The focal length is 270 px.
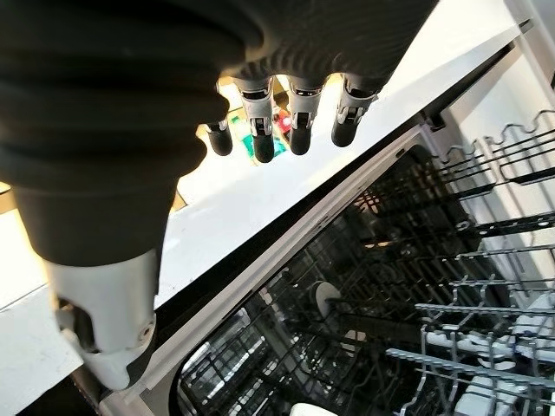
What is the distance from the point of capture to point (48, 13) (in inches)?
1.54

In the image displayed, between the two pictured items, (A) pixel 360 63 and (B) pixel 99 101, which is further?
(A) pixel 360 63

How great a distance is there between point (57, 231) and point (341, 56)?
8.5 cm

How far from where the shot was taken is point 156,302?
154 mm

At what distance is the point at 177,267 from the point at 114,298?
0.322 feet

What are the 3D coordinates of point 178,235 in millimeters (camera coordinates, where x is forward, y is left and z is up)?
(169, 54, -10)

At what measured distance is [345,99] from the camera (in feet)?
0.464

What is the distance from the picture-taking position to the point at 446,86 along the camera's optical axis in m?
0.452

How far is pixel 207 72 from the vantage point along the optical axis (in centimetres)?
5.7

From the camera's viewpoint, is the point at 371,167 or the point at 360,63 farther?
the point at 371,167

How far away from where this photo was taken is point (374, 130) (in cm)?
31.2

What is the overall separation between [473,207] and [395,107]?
232 mm

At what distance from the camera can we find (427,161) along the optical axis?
1.512ft

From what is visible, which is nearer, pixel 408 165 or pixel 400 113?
pixel 400 113

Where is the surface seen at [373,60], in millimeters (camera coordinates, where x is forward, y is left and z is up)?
(85, -33, 49)

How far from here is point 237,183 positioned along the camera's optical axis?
20.2 cm

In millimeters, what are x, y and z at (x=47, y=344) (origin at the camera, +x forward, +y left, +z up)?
(121, 97, -56)

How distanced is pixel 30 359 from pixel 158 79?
0.136 m

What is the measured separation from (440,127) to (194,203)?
458 mm

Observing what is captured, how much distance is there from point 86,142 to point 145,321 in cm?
5.2

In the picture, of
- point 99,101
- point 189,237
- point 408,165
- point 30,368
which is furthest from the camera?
point 408,165

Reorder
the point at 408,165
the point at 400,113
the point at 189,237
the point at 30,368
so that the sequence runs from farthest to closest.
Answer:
1. the point at 408,165
2. the point at 400,113
3. the point at 189,237
4. the point at 30,368

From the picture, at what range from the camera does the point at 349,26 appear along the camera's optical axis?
0.069m
